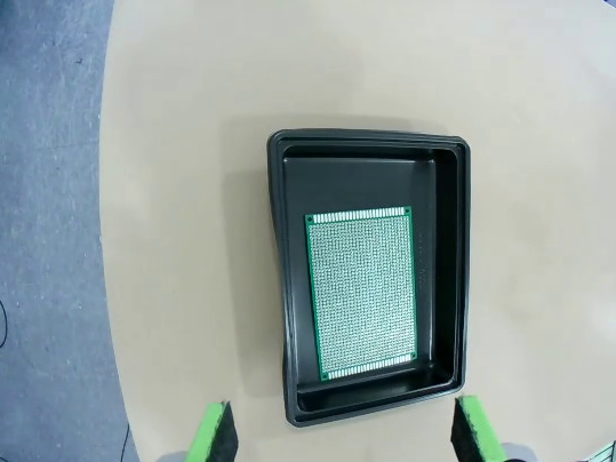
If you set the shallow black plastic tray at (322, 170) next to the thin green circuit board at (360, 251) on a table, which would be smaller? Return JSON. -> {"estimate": "thin green circuit board"}
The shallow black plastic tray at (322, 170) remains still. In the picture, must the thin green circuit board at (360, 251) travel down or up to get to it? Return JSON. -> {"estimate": "up"}
